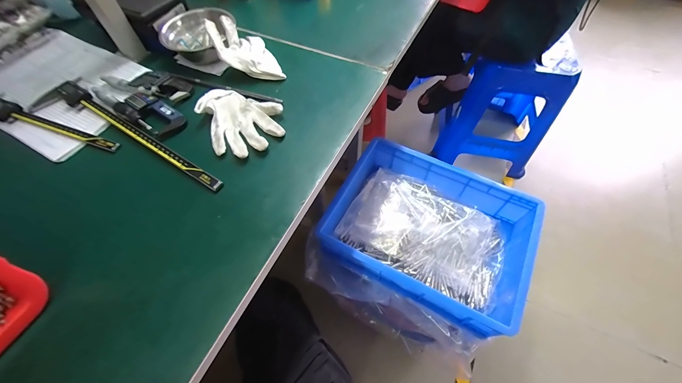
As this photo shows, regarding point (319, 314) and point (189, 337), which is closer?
point (189, 337)

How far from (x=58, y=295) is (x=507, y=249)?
777 millimetres

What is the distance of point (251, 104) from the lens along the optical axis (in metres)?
0.448

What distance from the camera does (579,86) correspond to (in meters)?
1.463

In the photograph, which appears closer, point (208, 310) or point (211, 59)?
point (208, 310)

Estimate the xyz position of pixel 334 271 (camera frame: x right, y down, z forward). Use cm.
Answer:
(-1.3, 17.8, 64.2)

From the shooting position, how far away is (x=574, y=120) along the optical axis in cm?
139.2

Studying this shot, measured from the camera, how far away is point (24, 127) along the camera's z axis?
16.20 inches

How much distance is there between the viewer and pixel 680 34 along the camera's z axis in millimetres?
1578

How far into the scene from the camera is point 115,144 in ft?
1.341

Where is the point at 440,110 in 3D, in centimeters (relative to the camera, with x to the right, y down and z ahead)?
(43.4, -35.4, 126.3)

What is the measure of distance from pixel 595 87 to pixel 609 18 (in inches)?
24.26

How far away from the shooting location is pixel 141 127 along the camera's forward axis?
432 mm

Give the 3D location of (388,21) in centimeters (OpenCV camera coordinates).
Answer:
(10.0, -35.8, 60.9)

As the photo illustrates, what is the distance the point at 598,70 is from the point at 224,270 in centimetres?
200.8

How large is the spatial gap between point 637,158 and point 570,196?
45.3 centimetres

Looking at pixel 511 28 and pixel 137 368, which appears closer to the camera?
pixel 137 368

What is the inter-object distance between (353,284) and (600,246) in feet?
3.205

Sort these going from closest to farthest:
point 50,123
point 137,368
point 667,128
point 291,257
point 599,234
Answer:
point 137,368 → point 50,123 → point 291,257 → point 599,234 → point 667,128

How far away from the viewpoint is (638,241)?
1013 mm

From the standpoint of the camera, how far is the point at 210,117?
1.430ft

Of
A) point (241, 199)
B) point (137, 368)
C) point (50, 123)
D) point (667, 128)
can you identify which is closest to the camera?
point (137, 368)

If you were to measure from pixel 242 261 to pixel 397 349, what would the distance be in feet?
2.462
